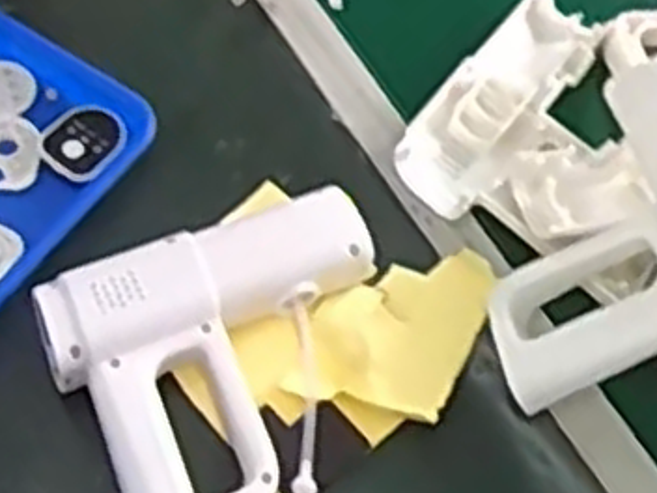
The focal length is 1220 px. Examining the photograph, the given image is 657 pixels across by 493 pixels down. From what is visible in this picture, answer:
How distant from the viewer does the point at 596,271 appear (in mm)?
801

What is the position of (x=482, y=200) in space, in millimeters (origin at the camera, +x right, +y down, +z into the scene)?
(104, -31, 838)

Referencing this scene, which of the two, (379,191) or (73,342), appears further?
(379,191)

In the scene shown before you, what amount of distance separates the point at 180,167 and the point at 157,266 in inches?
5.07

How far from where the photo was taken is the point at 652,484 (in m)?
0.79

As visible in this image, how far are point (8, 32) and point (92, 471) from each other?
353 mm

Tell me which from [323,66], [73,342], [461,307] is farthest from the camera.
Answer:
[323,66]

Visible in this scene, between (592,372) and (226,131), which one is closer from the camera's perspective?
(592,372)

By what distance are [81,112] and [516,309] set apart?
1.098 feet

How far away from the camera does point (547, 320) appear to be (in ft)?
2.59

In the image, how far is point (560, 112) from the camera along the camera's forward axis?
2.925 feet

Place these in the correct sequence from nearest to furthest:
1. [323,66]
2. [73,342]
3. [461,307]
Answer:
1. [73,342]
2. [461,307]
3. [323,66]

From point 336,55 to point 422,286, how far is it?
0.22 metres

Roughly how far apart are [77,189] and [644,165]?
380 millimetres

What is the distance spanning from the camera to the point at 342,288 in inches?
31.65

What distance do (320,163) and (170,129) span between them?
110 millimetres

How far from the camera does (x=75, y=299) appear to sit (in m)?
0.73

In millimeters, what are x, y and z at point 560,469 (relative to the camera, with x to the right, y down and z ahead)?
(143, 138, 769)

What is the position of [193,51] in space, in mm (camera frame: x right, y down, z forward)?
(-104, -149, 922)

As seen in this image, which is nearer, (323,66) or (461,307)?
(461,307)

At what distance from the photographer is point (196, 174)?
2.794 ft

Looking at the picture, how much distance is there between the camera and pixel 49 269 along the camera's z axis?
75.5 cm

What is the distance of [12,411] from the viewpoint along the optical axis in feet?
2.42
